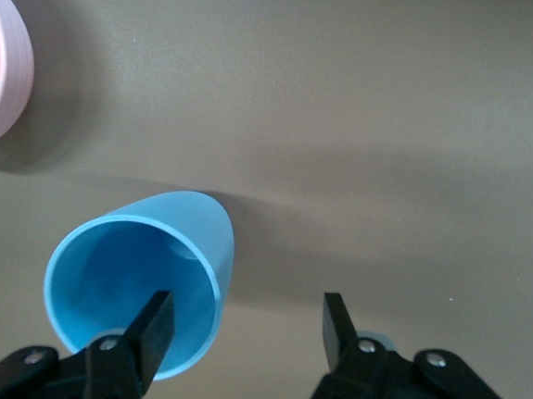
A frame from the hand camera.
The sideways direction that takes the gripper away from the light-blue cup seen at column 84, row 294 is right.
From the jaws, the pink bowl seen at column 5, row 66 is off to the left as seen in the photo.
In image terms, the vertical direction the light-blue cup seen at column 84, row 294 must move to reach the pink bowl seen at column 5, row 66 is up.
